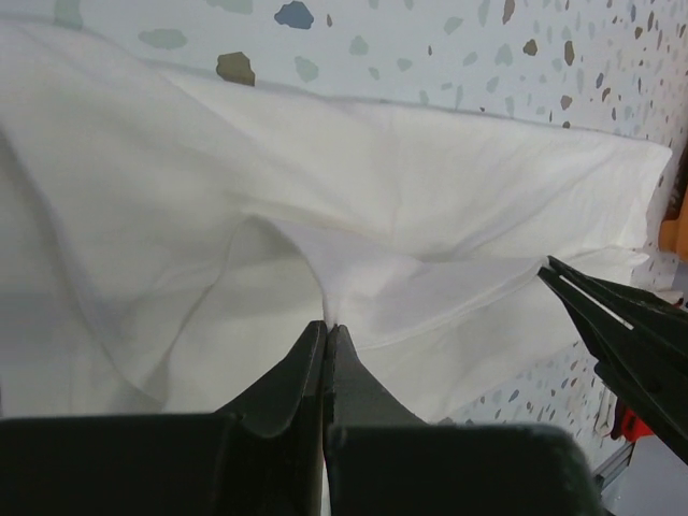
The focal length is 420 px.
Q1. The spot at pixel (224, 166) from the spot at pixel (628, 189), distance, in m?
A1. 0.503 m

Q2. checking depth order, the spot at pixel (474, 436) or the spot at pixel (628, 189) nearer the camera?
A2. the spot at pixel (474, 436)

Q3. depth from camera for the spot at pixel (248, 95)
Answer in m.
A3. 0.179 m

Q4. Along the viewing direction, how far away is the spot at pixel (574, 283), in m?
A4. 0.236 m

